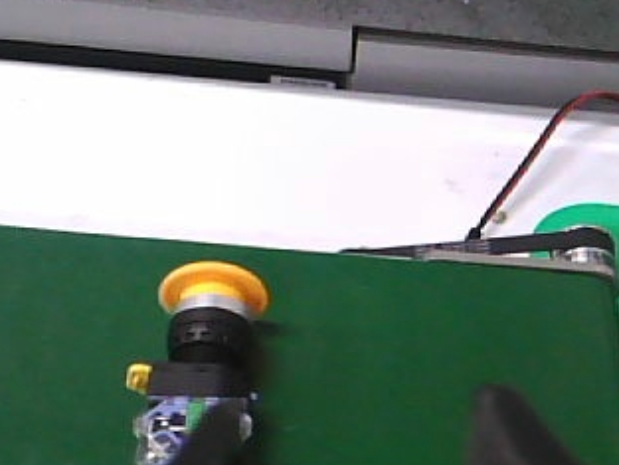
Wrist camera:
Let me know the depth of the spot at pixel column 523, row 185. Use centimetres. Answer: 51.7
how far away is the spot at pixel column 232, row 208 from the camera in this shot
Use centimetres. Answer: 49.7
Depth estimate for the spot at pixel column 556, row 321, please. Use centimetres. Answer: 36.8
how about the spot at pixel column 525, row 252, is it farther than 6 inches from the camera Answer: yes
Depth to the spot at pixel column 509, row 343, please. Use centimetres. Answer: 36.1
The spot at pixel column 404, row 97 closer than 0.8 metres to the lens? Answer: yes
